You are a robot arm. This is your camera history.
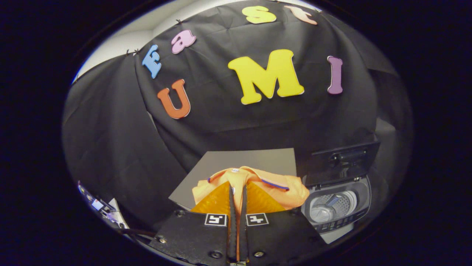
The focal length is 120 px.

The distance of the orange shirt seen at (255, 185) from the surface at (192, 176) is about 35.0 centimeters.
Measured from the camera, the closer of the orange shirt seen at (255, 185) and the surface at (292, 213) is the surface at (292, 213).
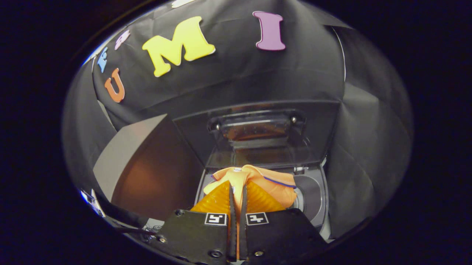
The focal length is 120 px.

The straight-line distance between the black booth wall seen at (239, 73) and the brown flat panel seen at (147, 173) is 56.1 centimeters.
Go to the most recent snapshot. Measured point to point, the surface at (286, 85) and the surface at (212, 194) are 60.2 centimeters apart.
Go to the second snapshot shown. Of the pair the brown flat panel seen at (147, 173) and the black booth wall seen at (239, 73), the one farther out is the black booth wall.
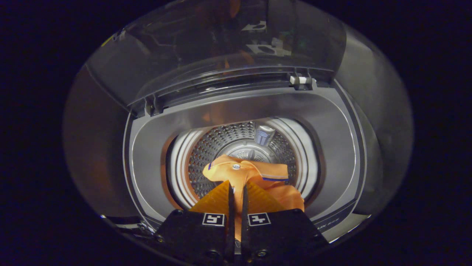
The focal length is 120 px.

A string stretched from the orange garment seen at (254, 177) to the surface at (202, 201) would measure 7.4 centimeters.
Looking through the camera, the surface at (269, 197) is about 9.6 centimeters away.
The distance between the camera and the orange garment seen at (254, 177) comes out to 14.0 centimeters.
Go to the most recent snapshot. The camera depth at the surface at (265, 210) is 7.4 centimeters.
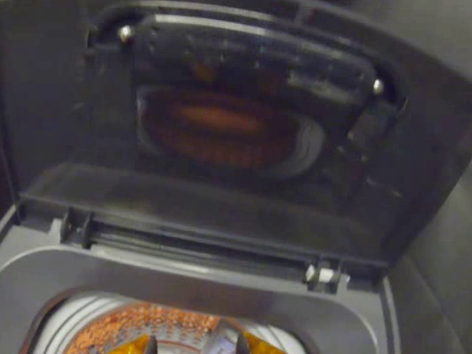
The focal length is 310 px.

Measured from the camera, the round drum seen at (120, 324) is 23.7 centimeters away.
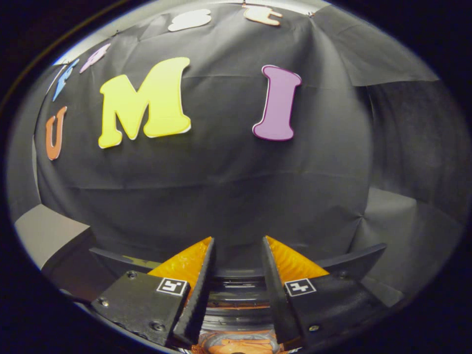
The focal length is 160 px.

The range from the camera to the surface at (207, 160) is 46.9 centimeters.
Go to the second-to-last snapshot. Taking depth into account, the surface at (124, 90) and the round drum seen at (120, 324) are 23.0 centimeters apart.
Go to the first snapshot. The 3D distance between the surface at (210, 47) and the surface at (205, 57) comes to 8.3 centimeters.
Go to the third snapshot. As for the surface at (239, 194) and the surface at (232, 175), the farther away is the surface at (232, 175).
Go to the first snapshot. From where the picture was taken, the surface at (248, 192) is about 11.4 centimeters away.
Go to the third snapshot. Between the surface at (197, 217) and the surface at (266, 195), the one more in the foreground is the surface at (197, 217).
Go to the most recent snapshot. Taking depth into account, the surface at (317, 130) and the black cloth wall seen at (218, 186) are 38.0 centimeters apart.
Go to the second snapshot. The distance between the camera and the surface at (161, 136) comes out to 28.6 centimeters.
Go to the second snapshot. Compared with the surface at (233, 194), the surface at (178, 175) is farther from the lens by 20.1 centimeters.
